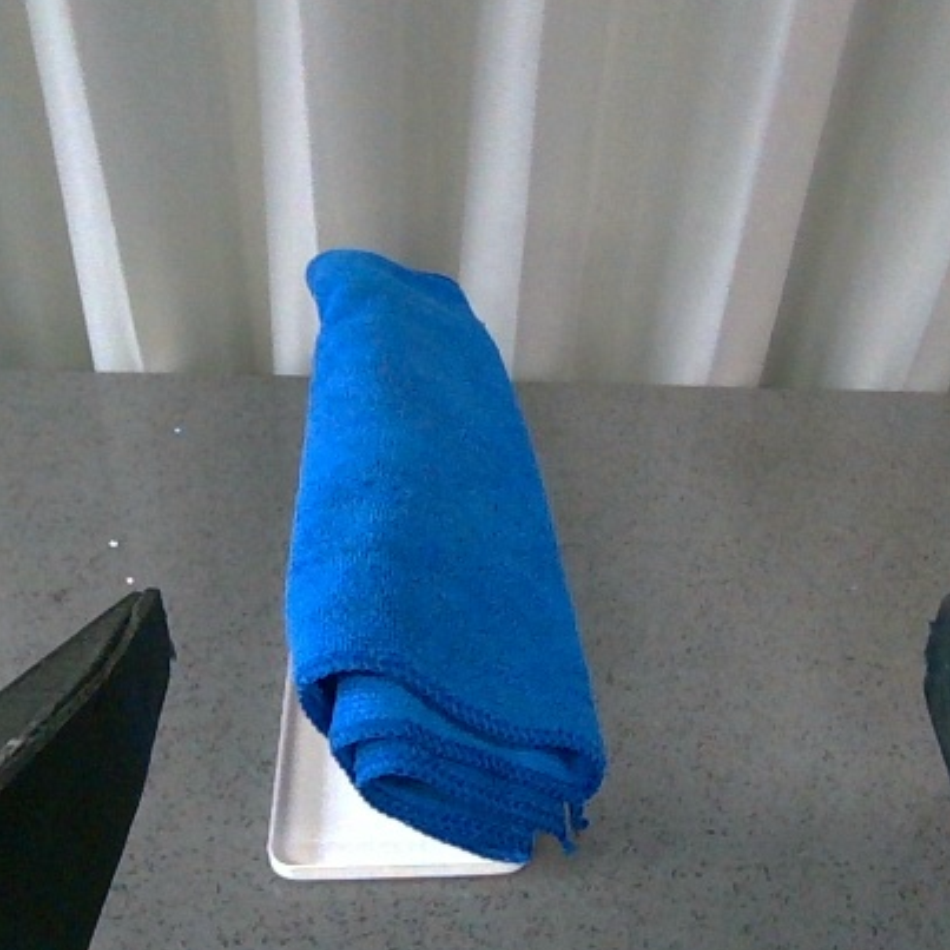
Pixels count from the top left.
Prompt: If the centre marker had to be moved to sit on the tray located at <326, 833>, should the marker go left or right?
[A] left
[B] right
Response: A

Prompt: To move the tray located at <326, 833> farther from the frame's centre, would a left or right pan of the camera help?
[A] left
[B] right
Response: B

